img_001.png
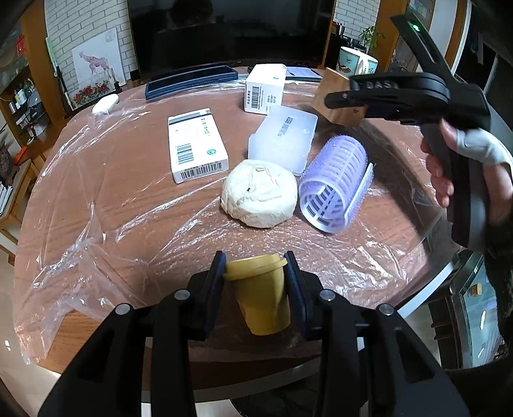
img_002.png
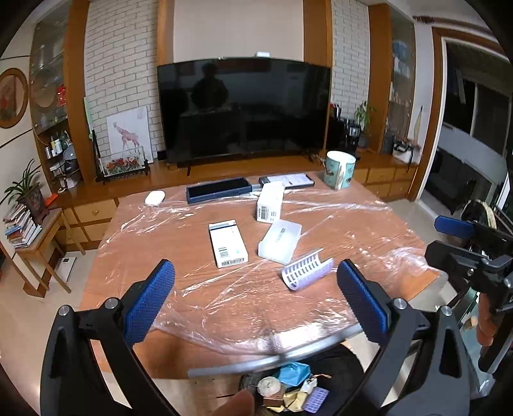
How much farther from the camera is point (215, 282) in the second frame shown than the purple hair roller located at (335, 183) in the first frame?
14.9 cm
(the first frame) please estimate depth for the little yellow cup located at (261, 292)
Roughly 9.3 cm
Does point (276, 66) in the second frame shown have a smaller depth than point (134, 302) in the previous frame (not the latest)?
No
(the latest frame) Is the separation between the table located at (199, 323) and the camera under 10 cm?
No
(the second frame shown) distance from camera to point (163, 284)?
Roughly 9.1 cm
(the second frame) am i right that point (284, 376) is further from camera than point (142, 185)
No
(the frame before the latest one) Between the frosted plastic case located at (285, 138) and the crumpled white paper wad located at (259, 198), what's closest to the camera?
The crumpled white paper wad
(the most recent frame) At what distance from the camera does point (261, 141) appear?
Roughly 136.8 cm
